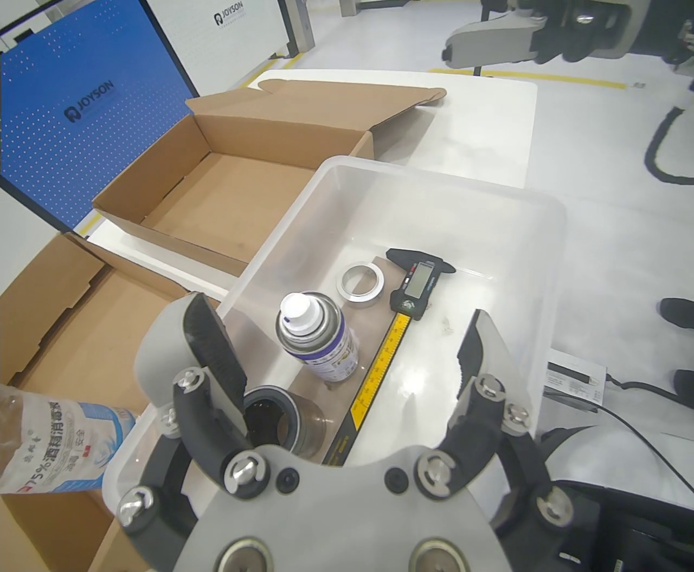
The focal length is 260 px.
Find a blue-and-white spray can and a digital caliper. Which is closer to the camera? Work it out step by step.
Blue-and-white spray can: pixel (319, 338), depth ≈ 15.5 cm
Digital caliper: pixel (397, 336), depth ≈ 23.7 cm
Comparison: 15.5 < 23.7
Answer: blue-and-white spray can
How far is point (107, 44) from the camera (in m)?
1.452
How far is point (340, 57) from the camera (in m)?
2.423
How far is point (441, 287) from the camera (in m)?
0.263
